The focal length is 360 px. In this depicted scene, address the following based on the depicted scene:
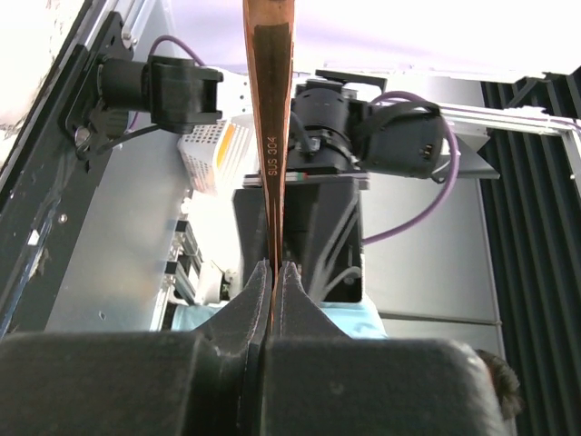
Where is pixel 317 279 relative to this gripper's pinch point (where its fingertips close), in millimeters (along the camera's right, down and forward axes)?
(19, 10, 29)

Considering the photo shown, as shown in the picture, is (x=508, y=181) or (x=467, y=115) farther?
(x=508, y=181)

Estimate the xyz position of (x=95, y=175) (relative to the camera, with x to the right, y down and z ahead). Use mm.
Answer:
(-263, -62, 470)

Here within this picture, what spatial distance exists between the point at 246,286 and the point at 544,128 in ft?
4.44

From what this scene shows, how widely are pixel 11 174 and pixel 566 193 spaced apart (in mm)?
3773

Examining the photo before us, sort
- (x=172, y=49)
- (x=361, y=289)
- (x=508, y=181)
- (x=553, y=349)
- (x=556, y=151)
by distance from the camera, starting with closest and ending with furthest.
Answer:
(x=361, y=289), (x=172, y=49), (x=553, y=349), (x=556, y=151), (x=508, y=181)

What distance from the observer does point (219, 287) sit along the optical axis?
1225 mm

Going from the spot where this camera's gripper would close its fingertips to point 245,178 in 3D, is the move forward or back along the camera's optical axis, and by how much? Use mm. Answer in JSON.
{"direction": "forward", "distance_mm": 79}

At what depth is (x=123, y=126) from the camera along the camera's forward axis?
52.4 centimetres

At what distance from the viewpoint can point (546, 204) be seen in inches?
125.64

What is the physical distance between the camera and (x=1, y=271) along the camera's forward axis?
32.6cm

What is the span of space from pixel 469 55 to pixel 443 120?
1.965 ft

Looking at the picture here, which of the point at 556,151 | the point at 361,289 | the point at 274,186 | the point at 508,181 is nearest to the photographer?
the point at 274,186

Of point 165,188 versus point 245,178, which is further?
point 165,188

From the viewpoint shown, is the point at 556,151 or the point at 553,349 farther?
the point at 556,151

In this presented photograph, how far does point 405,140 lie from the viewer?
0.28 metres

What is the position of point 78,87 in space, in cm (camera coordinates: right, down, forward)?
(-24.7, -15.5, 40.5)

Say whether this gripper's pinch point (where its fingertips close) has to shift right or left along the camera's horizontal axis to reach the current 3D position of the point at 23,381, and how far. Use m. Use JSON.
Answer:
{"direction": "left", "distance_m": 0.017}

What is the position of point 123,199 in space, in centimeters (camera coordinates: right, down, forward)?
(-27.3, -3.7, 56.8)

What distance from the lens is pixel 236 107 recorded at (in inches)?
18.31

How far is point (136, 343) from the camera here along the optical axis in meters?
0.03

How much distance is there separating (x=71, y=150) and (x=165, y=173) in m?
0.35

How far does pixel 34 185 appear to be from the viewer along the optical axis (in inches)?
14.17

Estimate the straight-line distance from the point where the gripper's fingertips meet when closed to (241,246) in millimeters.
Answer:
50

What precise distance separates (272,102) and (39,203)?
0.39 meters

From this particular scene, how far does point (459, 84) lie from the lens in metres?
3.62

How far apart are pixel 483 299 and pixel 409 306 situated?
0.75 m
